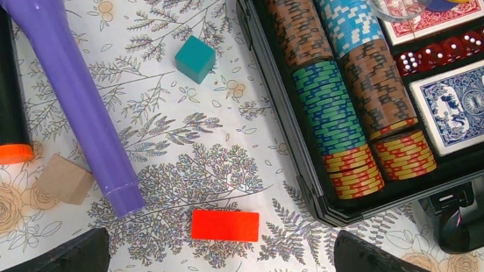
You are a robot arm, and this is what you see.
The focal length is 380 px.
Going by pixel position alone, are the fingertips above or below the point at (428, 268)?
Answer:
above
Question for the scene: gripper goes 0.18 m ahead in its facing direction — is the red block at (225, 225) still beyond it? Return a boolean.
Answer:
false
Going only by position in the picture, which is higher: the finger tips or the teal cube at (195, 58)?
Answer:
the teal cube at (195, 58)
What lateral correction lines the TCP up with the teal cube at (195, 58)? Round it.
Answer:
left: 0.02 m
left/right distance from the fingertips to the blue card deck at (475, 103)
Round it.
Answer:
right: 0.21 m
